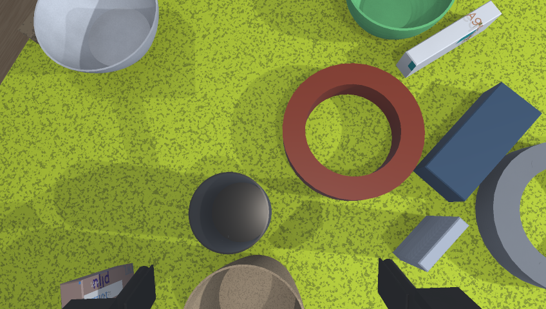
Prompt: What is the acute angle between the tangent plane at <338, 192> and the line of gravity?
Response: 90°.

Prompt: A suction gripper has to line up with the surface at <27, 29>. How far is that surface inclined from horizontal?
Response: 0°.

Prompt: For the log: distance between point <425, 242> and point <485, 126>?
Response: 0.104 m.

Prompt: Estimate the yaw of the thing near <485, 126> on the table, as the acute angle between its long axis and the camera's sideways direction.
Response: 46°.

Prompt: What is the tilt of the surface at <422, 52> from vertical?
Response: 90°.

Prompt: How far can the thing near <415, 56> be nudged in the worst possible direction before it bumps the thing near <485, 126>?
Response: 0.047 m.

